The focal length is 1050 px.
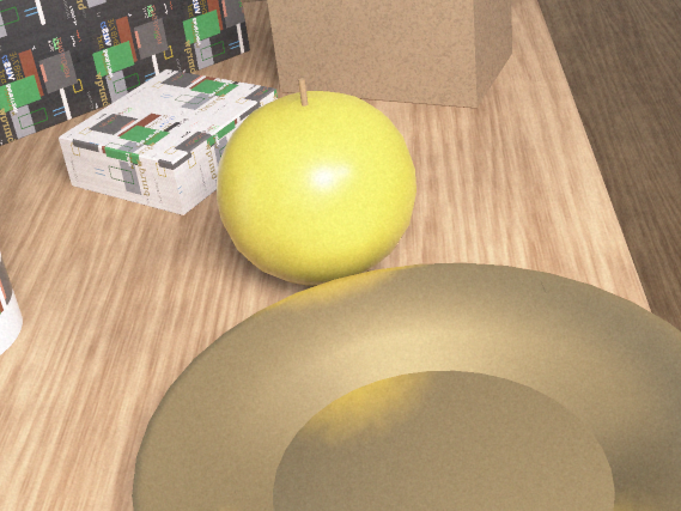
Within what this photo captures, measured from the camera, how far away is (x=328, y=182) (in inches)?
14.59

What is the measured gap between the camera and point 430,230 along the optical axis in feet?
1.447

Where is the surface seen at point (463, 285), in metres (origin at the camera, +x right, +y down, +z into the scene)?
(0.044, 0.011, 0.375)

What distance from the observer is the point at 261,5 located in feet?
2.251

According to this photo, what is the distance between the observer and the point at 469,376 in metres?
0.356

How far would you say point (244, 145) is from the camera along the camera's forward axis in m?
0.384

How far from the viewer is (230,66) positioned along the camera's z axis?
0.608 m

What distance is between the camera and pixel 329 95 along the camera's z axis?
15.64 inches

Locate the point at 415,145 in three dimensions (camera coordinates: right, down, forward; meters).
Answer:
(0.036, -0.053, 0.504)

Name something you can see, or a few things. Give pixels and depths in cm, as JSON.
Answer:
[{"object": "box", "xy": [391, 31], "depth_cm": 52.3}]

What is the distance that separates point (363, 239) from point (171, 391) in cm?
9.1

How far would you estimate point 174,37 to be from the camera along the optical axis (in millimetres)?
589

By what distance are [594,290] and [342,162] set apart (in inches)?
3.83
